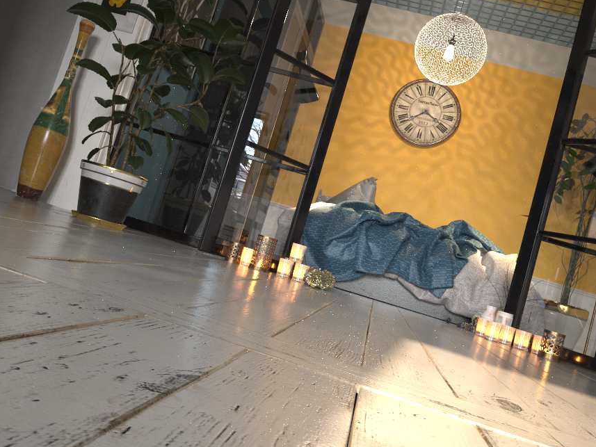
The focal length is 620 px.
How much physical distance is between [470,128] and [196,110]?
376 centimetres

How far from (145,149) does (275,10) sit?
106cm

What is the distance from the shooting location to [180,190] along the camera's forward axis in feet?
12.7

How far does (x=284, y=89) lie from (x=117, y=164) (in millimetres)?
1218

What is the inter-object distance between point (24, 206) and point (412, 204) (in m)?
4.28

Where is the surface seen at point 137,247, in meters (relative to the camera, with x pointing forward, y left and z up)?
(2.29, 0.60, -0.09)

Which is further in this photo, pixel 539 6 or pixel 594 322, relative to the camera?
pixel 539 6

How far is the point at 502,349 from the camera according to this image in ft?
9.26

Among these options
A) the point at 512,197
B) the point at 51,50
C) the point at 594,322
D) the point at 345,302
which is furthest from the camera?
the point at 512,197

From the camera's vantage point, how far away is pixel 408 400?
837mm

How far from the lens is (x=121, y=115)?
3.14m

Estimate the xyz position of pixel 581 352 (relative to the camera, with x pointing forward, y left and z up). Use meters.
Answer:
(3.18, -1.45, -0.65)

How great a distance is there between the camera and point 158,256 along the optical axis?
7.03 ft

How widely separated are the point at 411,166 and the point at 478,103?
3.15 ft

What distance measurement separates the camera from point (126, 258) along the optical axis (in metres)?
1.71

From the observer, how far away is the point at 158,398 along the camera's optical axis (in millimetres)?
514

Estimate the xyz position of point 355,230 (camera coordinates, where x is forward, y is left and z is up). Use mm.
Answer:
(4130, -382, -45)

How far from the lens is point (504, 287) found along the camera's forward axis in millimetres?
3825

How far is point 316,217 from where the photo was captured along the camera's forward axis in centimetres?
420

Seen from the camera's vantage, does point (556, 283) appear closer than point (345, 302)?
No

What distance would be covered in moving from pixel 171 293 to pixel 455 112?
18.2 feet

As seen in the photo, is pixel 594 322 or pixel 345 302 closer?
pixel 345 302

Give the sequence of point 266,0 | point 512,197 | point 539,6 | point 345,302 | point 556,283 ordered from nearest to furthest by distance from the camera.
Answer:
1. point 345,302
2. point 556,283
3. point 266,0
4. point 539,6
5. point 512,197
